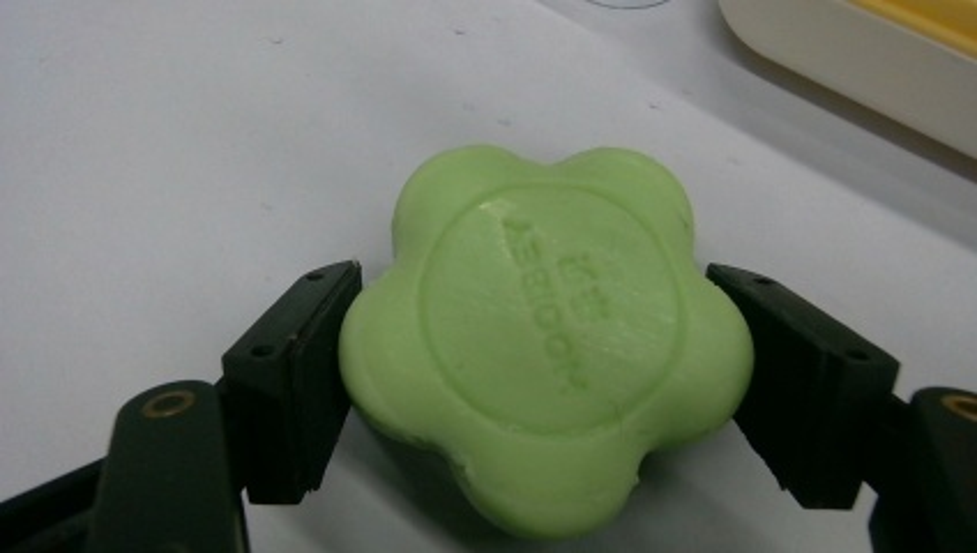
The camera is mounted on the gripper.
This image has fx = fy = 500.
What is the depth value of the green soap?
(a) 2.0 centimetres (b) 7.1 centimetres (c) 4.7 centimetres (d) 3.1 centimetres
(b)
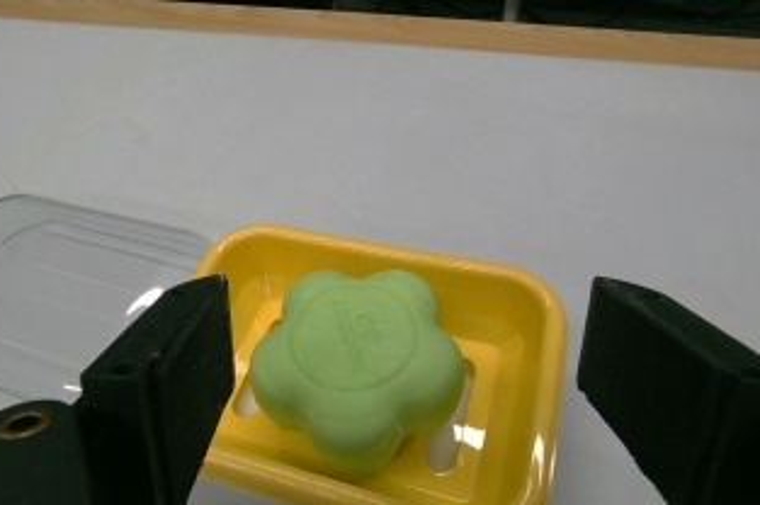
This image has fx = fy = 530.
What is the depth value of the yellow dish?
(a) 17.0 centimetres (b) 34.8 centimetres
(a)
